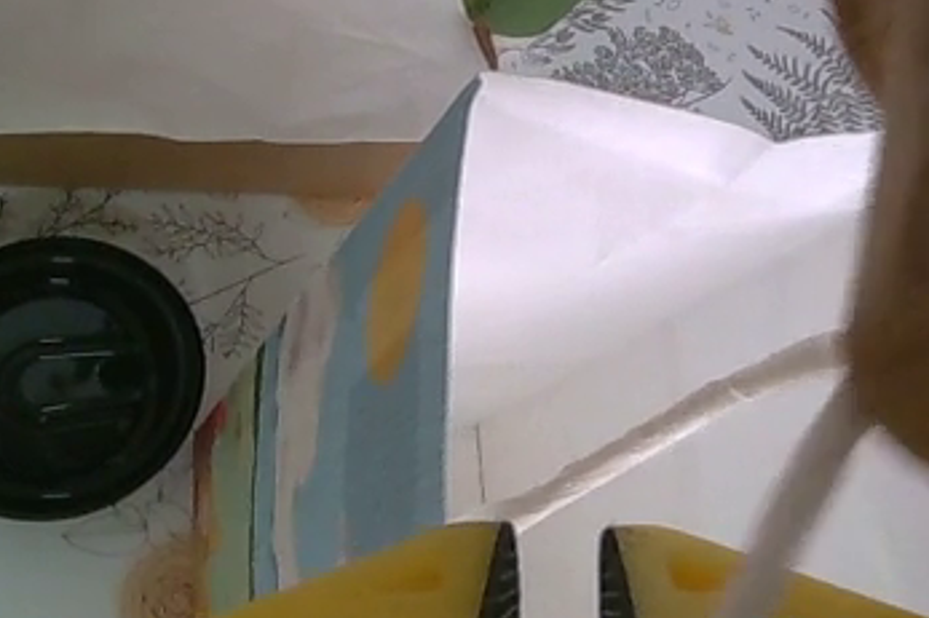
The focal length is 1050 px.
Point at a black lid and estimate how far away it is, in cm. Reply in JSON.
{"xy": [54, 362], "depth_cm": 34.6}
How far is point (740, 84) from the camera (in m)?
0.573
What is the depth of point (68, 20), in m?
0.368
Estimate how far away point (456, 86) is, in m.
0.419
